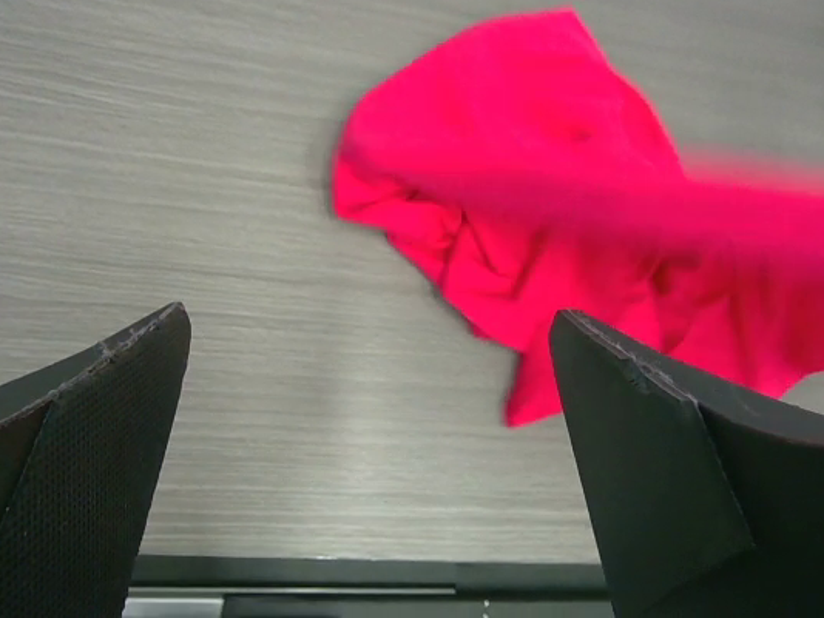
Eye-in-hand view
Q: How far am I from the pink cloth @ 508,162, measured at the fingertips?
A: approx 27.3 centimeters
